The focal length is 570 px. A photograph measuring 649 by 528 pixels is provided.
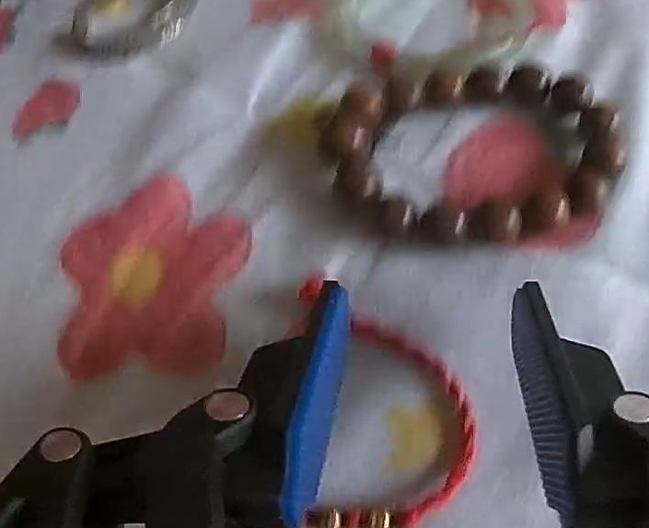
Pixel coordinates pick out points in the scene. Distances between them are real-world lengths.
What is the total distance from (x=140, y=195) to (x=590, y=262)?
0.454 ft

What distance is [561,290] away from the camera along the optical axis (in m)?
0.139

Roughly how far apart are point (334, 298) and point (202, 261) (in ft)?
0.202

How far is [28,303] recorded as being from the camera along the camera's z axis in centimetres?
16.7

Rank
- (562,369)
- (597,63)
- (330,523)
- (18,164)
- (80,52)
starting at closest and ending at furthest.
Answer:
(562,369)
(330,523)
(597,63)
(18,164)
(80,52)

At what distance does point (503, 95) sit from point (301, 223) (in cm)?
7.4

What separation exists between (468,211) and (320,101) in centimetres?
6.8

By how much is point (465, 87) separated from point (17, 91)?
0.631 ft

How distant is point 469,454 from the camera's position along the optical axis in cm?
12.5

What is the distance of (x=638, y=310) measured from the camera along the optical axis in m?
0.132

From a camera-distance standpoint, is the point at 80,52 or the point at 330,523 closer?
the point at 330,523

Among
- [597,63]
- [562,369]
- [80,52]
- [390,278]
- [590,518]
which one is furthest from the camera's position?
[80,52]

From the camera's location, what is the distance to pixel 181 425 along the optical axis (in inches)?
3.10

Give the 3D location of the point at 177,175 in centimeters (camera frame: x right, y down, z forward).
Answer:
(-4.9, -2.7, 18.0)

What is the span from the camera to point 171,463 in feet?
0.235

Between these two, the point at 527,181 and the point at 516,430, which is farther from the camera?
the point at 527,181

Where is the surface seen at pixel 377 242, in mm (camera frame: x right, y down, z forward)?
(15, -6, 156)

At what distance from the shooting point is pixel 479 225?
5.66 inches

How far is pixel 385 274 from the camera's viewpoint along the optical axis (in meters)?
0.151

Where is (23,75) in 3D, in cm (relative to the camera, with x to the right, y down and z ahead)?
(-14.2, -7.7, 22.4)

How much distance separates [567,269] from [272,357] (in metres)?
0.087

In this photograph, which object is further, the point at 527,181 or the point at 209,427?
the point at 527,181

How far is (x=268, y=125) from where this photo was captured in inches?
7.19
